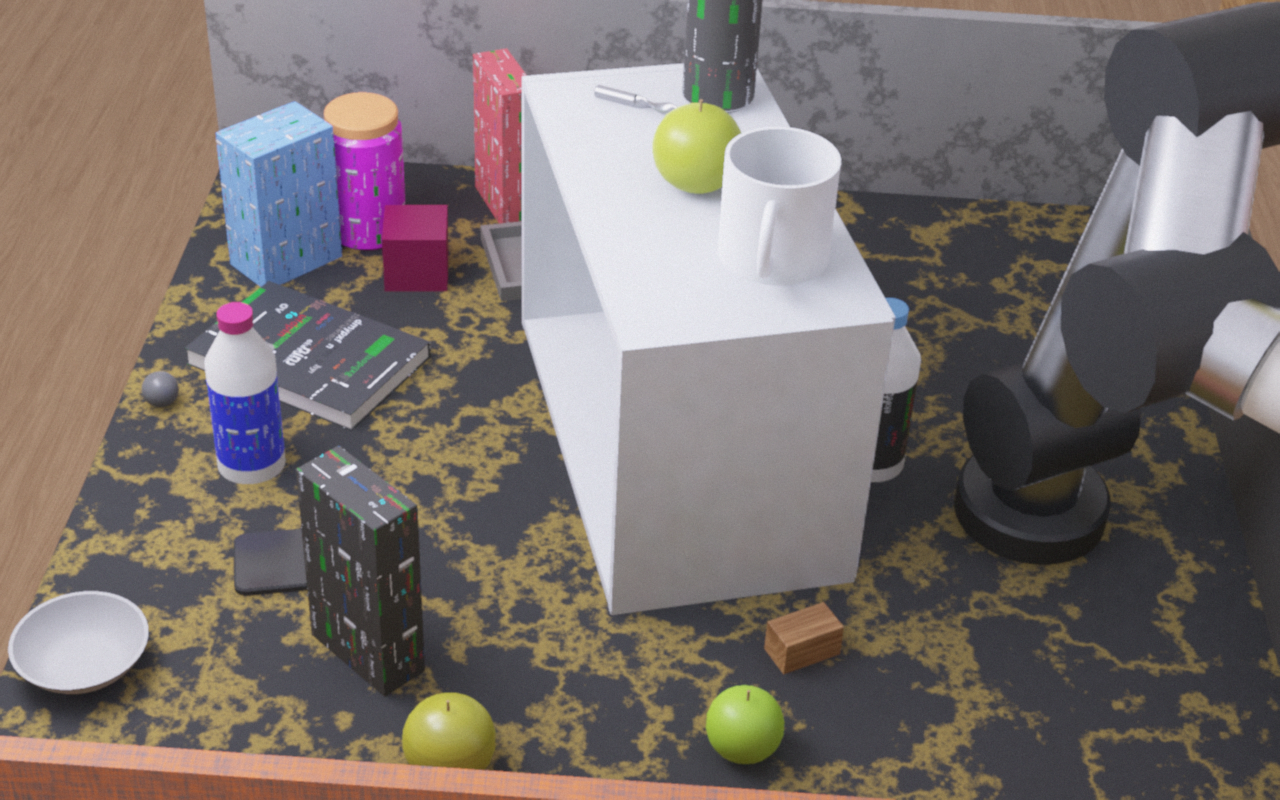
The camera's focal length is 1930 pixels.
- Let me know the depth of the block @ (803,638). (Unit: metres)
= 1.57
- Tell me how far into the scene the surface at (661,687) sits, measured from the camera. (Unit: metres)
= 1.57
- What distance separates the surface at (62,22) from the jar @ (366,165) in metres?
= 2.30
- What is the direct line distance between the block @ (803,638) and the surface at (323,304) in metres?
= 0.64
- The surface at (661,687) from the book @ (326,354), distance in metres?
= 0.52
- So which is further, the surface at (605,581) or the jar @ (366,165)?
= jar @ (366,165)
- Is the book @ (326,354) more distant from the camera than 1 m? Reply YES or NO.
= YES
